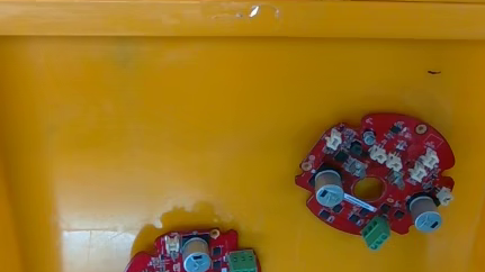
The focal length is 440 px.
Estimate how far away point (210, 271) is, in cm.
27.7
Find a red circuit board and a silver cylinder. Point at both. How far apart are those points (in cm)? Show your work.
Red circuit board: pixel (353, 157), depth ≈ 26.0 cm
Silver cylinder: pixel (196, 255), depth ≈ 26.1 cm
Gap in the image plane ≈ 11.0 cm
Depth gap = 26.1 − 26.0 = 0.1 cm
Total distance = √(gap in the image plane² + depth gap²) = √(11.0² + 0.1²) = 11.0 cm
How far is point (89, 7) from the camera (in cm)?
17.1
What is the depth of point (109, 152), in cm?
26.2
